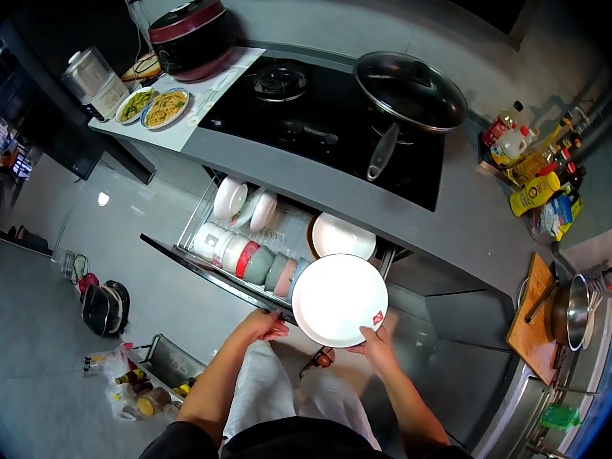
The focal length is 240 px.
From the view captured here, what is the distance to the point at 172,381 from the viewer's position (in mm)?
1026

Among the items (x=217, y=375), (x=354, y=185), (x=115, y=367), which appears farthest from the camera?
(x=115, y=367)

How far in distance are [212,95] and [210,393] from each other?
86.8cm

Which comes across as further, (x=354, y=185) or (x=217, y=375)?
(x=354, y=185)

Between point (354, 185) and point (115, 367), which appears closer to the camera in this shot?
point (354, 185)

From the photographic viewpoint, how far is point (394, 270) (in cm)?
124.1

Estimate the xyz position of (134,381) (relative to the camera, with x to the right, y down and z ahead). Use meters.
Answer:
(-0.791, 0.709, 0.707)

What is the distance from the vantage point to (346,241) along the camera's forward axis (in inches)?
30.63

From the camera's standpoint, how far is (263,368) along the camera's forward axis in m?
0.637

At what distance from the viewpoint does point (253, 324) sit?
0.460 meters

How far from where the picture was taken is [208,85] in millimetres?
719

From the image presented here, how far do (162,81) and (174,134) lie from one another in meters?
0.420

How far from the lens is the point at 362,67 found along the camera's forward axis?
506 millimetres

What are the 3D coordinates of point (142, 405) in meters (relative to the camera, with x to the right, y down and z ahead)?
(-0.689, 0.754, 0.606)

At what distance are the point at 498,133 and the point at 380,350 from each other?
74.9 cm

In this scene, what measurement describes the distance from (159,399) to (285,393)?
76.4 centimetres

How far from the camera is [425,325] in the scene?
1159mm

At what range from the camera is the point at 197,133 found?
64.2cm

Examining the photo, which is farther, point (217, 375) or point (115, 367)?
point (115, 367)

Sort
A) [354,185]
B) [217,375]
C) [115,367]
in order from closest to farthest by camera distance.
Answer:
[217,375]
[354,185]
[115,367]

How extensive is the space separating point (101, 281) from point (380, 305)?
1833 mm

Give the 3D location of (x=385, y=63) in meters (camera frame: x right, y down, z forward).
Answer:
(0.231, -0.468, 0.514)

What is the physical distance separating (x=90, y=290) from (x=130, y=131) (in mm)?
1157
